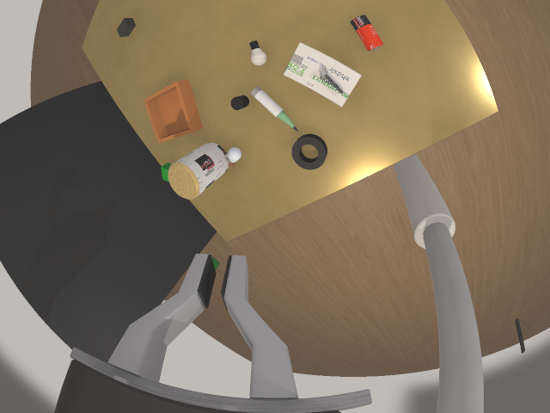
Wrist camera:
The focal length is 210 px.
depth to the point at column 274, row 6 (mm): 228
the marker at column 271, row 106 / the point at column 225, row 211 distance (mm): 284
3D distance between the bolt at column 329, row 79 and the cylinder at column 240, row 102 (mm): 166
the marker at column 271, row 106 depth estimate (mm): 315
